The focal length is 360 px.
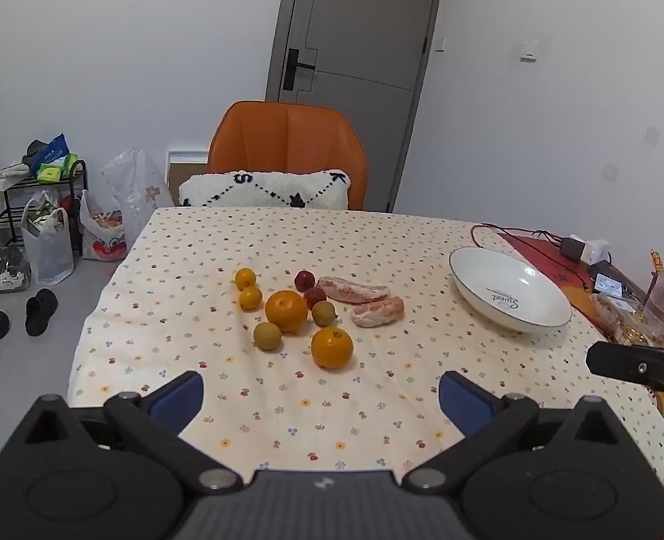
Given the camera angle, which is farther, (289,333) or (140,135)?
(140,135)

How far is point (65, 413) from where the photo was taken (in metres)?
0.07

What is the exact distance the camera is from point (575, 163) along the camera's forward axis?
984 millimetres

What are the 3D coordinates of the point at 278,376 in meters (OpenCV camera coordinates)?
(-0.048, 0.095, 0.306)

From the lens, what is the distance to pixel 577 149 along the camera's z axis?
3.172ft

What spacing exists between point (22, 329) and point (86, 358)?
1396 millimetres

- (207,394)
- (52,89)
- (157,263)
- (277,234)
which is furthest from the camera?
(52,89)

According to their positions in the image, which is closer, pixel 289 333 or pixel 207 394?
pixel 207 394

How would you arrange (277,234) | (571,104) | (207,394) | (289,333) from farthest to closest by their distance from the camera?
(571,104), (277,234), (289,333), (207,394)

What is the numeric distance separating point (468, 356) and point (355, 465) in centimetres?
19.6

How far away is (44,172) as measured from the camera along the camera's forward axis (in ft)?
4.39

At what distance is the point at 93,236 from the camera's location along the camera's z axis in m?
1.57

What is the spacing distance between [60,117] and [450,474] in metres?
2.21

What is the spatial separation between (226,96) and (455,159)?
1.22 m

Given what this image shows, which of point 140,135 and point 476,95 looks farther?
point 140,135

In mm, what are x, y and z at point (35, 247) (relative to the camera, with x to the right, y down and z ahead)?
(-1420, -132, 1272)

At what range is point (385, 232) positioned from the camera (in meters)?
0.63

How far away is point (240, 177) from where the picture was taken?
2.879ft

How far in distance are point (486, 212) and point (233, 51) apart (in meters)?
1.48

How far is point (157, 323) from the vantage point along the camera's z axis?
1.074ft

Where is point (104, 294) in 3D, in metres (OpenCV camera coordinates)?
(-0.258, 0.024, 0.345)

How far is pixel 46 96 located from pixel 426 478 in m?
2.25

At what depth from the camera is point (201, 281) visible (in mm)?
410
